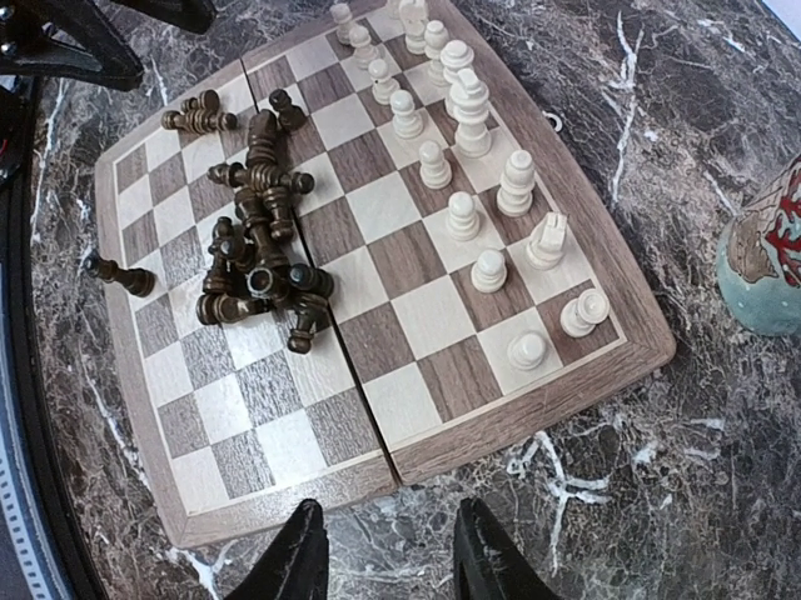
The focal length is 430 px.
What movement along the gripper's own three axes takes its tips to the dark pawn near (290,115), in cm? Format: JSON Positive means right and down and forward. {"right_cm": -5.6, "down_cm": -8.6, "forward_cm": 18.2}
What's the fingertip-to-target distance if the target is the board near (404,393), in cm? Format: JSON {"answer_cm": 9.7}
